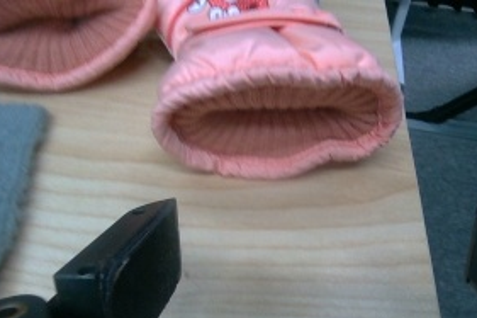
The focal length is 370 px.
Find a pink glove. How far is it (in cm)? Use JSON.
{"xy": [280, 102], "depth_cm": 14.0}
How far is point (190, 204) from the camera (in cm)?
15.2
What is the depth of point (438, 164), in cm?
110.8
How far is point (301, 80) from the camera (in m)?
0.127
